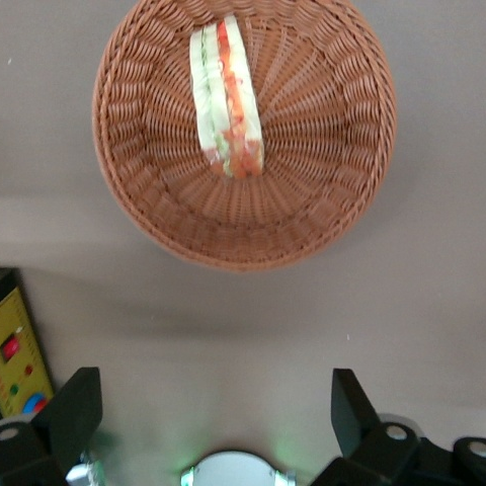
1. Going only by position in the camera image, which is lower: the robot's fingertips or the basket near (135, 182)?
In the camera image, the robot's fingertips appear lower than the basket near (135, 182).
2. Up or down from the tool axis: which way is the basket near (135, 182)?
You'd move up.
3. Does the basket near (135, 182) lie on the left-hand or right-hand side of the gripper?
My answer: left.
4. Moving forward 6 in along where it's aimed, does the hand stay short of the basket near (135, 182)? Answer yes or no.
yes
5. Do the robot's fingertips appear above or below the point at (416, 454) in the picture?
The robot's fingertips appear above the point at (416, 454) in the picture.
